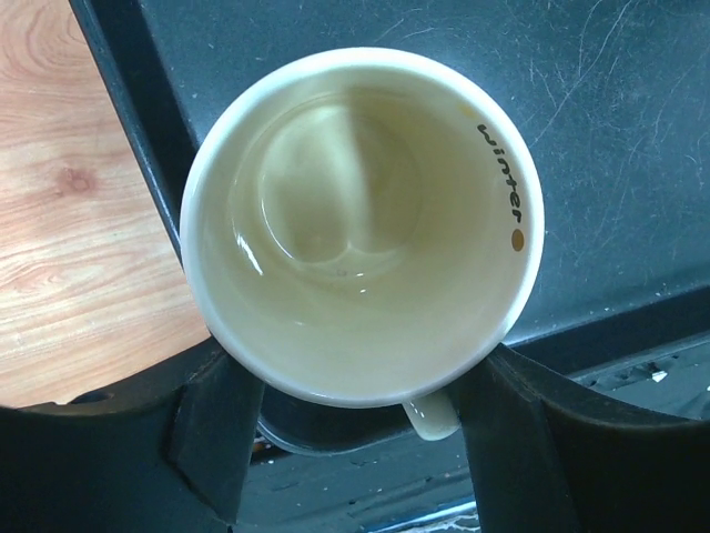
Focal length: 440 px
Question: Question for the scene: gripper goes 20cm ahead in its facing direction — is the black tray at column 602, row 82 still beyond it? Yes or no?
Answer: no

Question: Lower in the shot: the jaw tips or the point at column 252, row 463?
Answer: the point at column 252, row 463

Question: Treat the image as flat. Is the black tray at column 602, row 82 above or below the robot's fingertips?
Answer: above

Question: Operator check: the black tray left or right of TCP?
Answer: right

